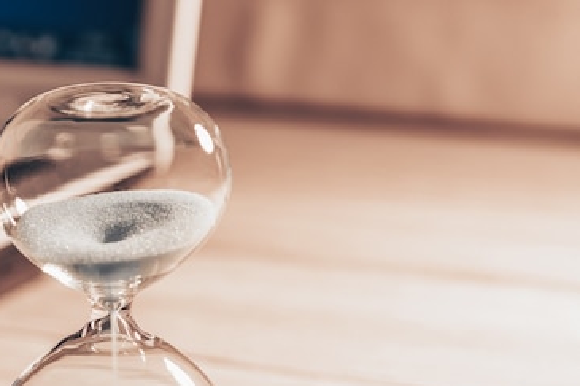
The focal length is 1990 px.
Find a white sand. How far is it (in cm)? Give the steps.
Position in the image: (116, 232)
Endpoints: (16, 243), (213, 223)
Apparent size = sqrt((213 - 16)**2 + (243 - 223)**2) = 198 px
Physical size ~ 4.2 cm
Distance = focal length * physical size / apparent size = 1990 * 4.2 / 198 = 42.2 cm
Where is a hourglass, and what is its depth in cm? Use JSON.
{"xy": [108, 248], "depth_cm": 42.3}
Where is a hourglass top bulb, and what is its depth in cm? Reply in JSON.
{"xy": [108, 185], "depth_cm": 42.7}
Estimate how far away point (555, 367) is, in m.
0.556
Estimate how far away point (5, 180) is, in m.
0.430
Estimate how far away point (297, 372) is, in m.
0.545
